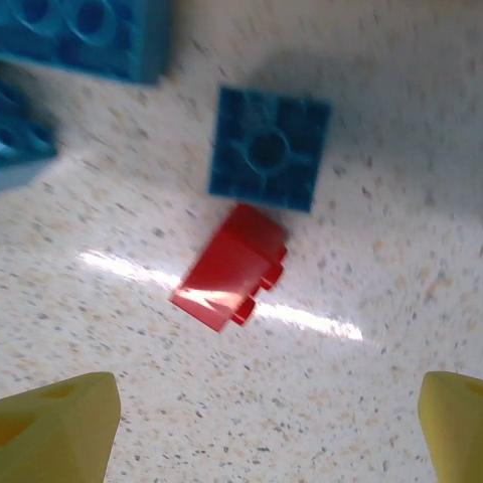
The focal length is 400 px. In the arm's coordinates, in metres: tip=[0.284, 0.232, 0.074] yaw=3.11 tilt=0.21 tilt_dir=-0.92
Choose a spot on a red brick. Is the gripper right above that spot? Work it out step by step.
Red brick: pixel (231, 266)
Going straight down, the gripper lands at: (288, 289)
Offset right in the picture ≈ -0.014 m
Offset up in the picture ≈ 0.021 m
Picture right, in the arm's axes = (cos(yaw), sin(yaw)) = (cos(3.11), sin(3.11)) = (-1.000, 0.032)
Picture up, in the arm's axes = (-sin(yaw), cos(yaw)) = (-0.032, -1.000)
Move = offset right · picture right + offset up · picture up = -0.014 · (-1.000, 0.032) + 0.021 · (-0.032, -1.000) = (0.013, -0.021) m
Target = tip + move = (0.284, 0.232) + (0.013, -0.021) = (0.297, 0.211) m
Distance to move = √(0.013² + (-0.021)²) = 0.025 m
Lined up (within 0.02 m)? 0.025 ≥ 0.02, so no
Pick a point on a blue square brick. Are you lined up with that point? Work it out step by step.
Blue square brick: pixel (270, 148)
Going straight down, the gripper lands at: (288, 289)
Offset right in the picture ≈ -0.004 m
Offset up in the picture ≈ 0.054 m
Picture right, in the arm's axes = (cos(yaw), sin(yaw)) = (cos(3.11), sin(3.11)) = (-1.000, 0.032)
Picture up, in the arm's axes = (-sin(yaw), cos(yaw)) = (-0.032, -1.000)
Move = offset right · picture right + offset up · picture up = -0.004 · (-1.000, 0.032) + 0.054 · (-0.032, -1.000) = (0.002, -0.054) m
Target = tip + move = (0.284, 0.232) + (0.002, -0.054) = (0.286, 0.178) m
Distance to move = √(0.002² + (-0.054)²) = 0.054 m
Lined up (within 0.02 m)? 0.054 ≥ 0.02, so no
